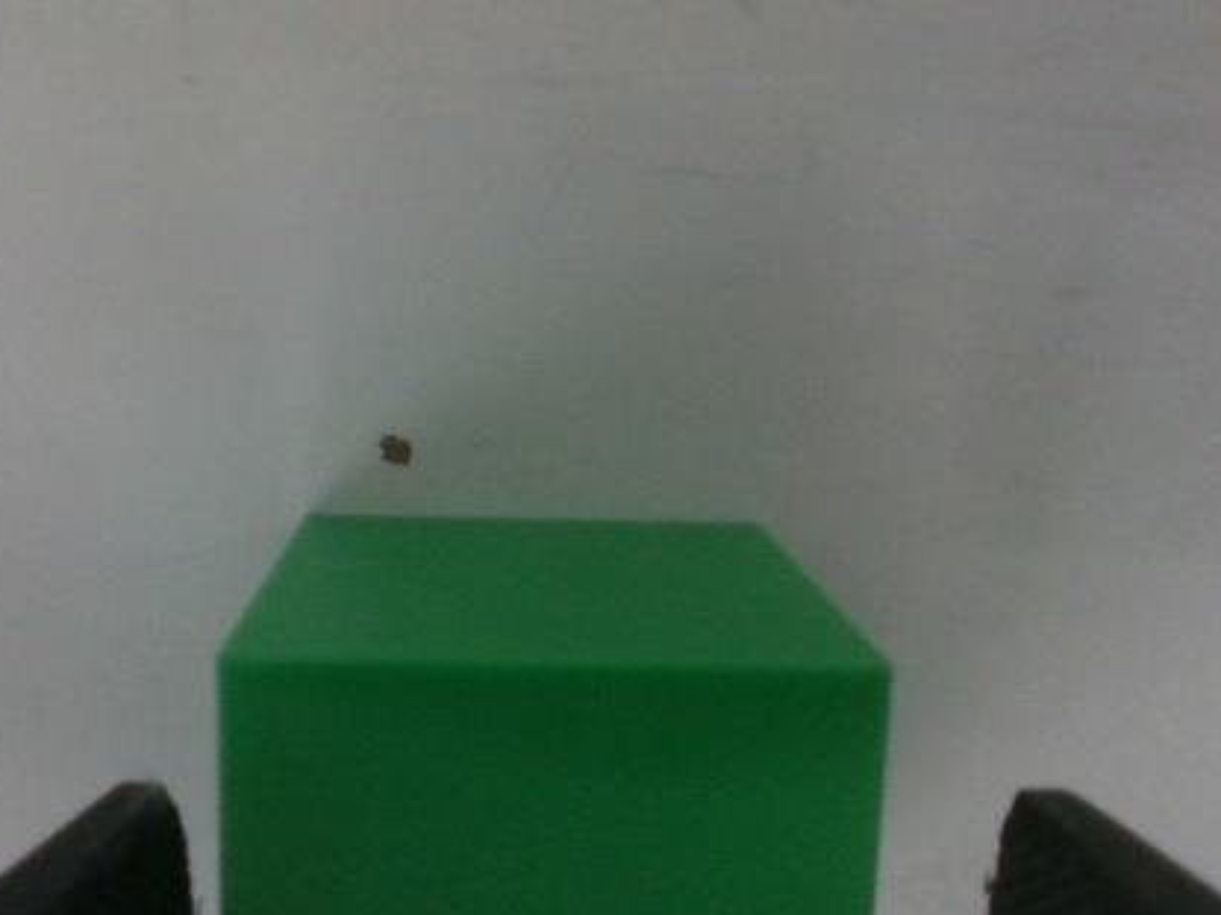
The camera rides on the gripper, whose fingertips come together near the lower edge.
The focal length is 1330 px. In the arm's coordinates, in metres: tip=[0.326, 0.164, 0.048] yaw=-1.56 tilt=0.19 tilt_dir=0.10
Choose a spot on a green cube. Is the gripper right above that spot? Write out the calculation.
Green cube: pixel (557, 707)
Going straight down, the gripper lands at: (596, 883)
Error right in the image: about -0.004 m
Error up in the image: about 0.020 m
Image right, in the arm's axes = (cos(yaw), sin(yaw)) = (cos(-1.56), sin(-1.56)) = (0.011, -1.000)
Image up, in the arm's axes = (-sin(yaw), cos(yaw)) = (1.000, 0.011)
Move = error right * image right + error up * image up = -0.004 * (0.011, -1.000) + 0.020 * (1.000, 0.011) = (0.020, 0.004) m
Target = tip + move = (0.326, 0.164) + (0.020, 0.004) = (0.346, 0.168) m
Length of the move = sqrt(0.020^2 + 0.004^2) = 0.02040 m
Lined up (within 0.02 m)? 0.02040 >= 0.02, so no
